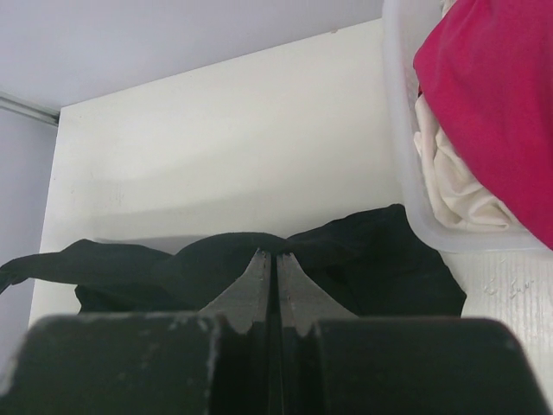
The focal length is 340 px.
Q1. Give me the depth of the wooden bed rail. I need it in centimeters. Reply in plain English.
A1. The camera can't see the wooden bed rail from here.

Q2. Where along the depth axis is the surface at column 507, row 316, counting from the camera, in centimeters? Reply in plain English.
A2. It's about 32.1 centimeters away.

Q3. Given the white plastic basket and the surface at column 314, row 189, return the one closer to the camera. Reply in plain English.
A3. Looks like the white plastic basket.

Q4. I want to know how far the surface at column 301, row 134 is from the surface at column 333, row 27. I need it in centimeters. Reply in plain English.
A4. The distance is about 15.1 centimeters.

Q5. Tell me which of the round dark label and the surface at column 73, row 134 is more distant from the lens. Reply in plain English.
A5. I can't tell, because I don't see any round dark label.

